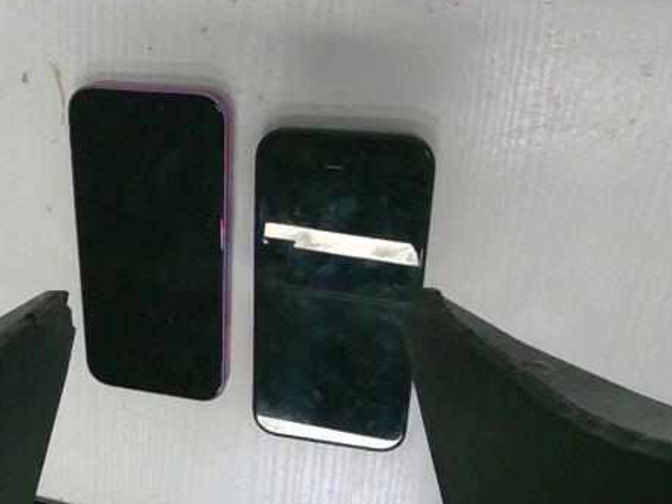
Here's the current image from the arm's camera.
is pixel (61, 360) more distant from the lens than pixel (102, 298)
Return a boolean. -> false
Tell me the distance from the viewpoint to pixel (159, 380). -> 29.9 cm
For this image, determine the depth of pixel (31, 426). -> 10.0 cm
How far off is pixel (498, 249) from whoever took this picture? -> 27.0 cm
